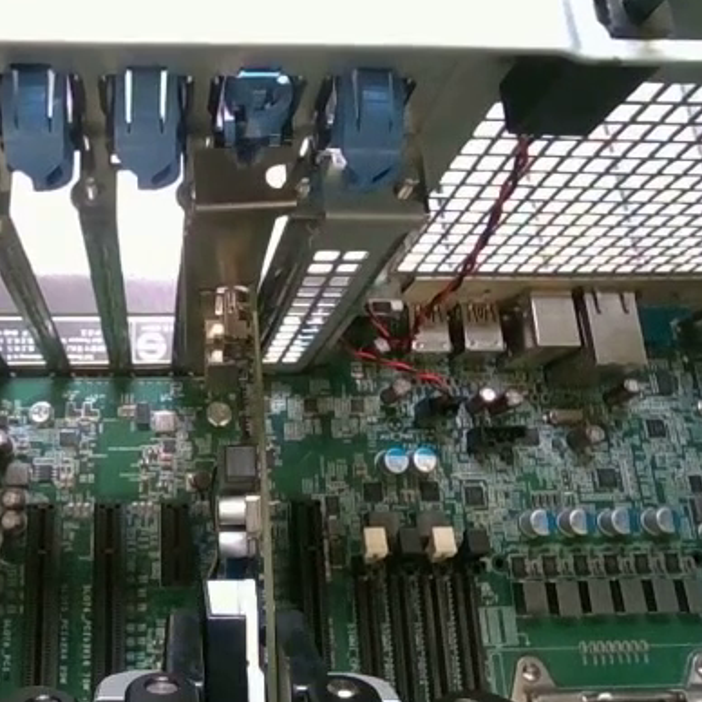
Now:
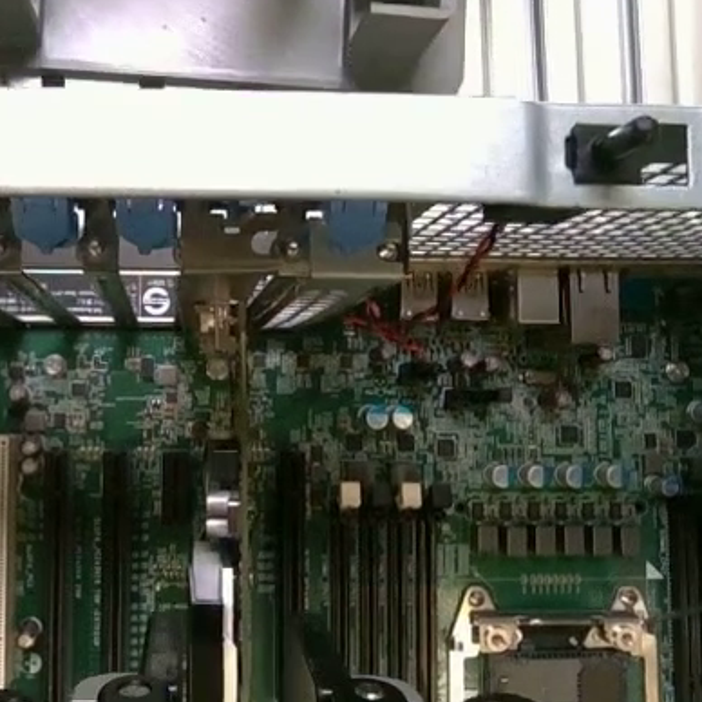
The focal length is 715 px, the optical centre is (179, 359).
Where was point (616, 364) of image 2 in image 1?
[643, 402]
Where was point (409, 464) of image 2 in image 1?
[436, 514]
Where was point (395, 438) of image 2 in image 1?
[417, 486]
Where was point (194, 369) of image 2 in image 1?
[193, 416]
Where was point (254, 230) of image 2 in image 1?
[266, 166]
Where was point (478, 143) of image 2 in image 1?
out of view
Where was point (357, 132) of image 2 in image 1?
out of view
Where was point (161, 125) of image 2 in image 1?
out of view
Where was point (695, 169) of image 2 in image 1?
out of view
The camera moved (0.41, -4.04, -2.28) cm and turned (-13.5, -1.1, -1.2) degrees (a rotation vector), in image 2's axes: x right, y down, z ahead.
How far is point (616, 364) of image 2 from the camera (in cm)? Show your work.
Match in image 1: (643, 402)
Lens distortion: small
With the camera's turn undone = (643, 402) rotated by (13.5, 1.1, 1.2) degrees = (669, 242)
Parallax in y = 242 - 364 = -122 px
Pixels from centre = 242 - 359 = -117 px
Depth = (focal length * move down - pixels from centre * move ahead) / parallax = (715 * (-4.04) - (-117) * (-2.28)) / (-122) = (-2888.6 - 266.76) / (-122) = -3155.36 / (-122) = 25.9 cm
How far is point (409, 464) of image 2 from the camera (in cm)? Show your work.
Match in image 1: (436, 514)
Lens distortion: small
With the camera's turn undone = (436, 514) rotated by (13.5, 1.1, 1.2) degrees = (444, 349)
Parallax in y = 349 - 464 = -115 px
Pixels from centre = 349 - 359 = -10 px
Depth = (focal length * move down - pixels from centre * move ahead) / parallax = (715 * (-4.04) - (-10) * (-2.28)) / (-115) = (-2888.6 - 22.8) / (-115) = -2911.4 / (-115) = 25.3 cm
